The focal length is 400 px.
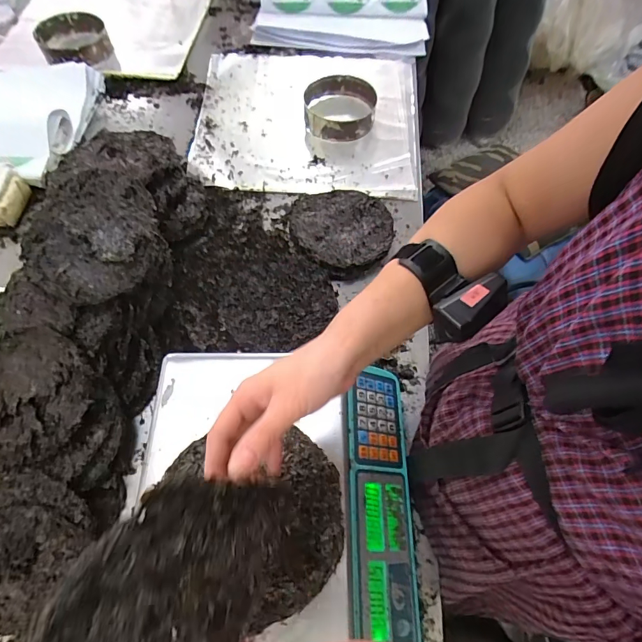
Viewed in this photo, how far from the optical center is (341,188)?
88.1 centimetres

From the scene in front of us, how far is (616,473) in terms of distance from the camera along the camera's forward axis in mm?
241

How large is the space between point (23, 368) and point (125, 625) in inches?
19.41

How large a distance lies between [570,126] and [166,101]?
0.991 m

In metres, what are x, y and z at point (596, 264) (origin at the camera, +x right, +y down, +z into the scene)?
(0.167, -0.034, 0.243)

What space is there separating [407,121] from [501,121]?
4.538 ft

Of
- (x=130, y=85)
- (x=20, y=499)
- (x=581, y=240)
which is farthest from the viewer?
(x=130, y=85)

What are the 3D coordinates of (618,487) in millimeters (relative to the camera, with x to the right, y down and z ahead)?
(176, 98, 237)

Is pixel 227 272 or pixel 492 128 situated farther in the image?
pixel 492 128

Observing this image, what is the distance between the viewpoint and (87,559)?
197 millimetres

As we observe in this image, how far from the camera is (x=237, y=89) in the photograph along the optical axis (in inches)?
40.09

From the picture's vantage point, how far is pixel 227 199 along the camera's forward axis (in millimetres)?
846

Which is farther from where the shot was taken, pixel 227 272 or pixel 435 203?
pixel 435 203

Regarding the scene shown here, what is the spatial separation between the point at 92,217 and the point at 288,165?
1.461ft

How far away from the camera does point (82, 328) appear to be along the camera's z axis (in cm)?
59.3

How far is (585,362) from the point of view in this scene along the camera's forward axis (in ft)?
0.817

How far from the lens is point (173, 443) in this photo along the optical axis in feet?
1.522

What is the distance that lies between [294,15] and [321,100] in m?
0.403

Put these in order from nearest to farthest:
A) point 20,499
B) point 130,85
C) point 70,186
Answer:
point 20,499, point 70,186, point 130,85

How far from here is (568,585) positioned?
0.330m

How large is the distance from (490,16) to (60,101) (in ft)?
5.168

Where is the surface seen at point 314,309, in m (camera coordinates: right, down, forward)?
(-0.012, -0.021, 0.715)

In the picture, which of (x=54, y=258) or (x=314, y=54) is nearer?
(x=54, y=258)
